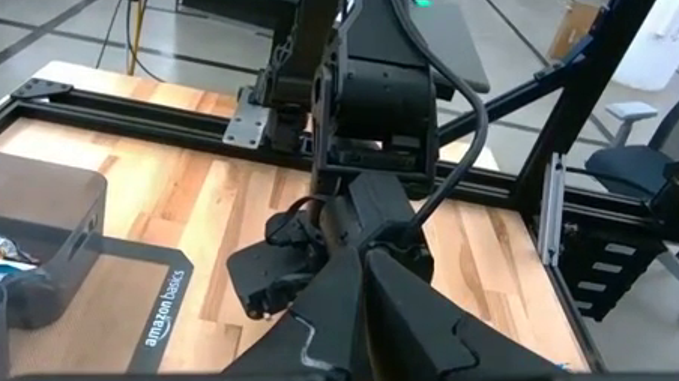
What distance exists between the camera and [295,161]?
68.1 cm

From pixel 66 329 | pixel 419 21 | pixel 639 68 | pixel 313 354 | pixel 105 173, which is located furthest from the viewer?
pixel 639 68

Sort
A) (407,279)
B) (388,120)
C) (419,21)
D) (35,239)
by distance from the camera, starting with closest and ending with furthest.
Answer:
(407,279), (388,120), (35,239), (419,21)

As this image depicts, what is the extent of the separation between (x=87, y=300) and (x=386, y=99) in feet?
1.107

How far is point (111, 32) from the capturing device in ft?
9.490

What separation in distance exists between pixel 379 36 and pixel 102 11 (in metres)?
3.394

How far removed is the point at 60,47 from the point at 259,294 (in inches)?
112.68

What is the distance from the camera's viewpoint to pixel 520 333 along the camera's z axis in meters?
0.535

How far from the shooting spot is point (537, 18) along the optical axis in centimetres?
442.4

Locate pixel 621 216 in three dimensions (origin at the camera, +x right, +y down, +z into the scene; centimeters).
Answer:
(42.3, 4.0, 74.8)

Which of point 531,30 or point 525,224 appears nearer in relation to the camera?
point 525,224

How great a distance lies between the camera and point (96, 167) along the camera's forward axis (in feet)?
1.943

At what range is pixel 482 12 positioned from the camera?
4394 millimetres

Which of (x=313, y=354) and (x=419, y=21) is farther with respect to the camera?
(x=419, y=21)

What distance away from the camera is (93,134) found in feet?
2.114

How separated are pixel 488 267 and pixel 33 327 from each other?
49.3 centimetres

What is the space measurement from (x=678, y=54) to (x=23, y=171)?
440.6 centimetres

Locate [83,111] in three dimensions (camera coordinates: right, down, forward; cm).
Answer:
(-35.5, -10.9, 65.5)

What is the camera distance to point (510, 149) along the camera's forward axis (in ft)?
8.843

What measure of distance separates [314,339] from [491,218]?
26.38 inches

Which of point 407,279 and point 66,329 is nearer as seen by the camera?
point 407,279

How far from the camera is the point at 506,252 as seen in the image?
642mm

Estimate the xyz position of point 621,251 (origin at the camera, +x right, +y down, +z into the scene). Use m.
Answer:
(0.428, 0.093, 0.756)
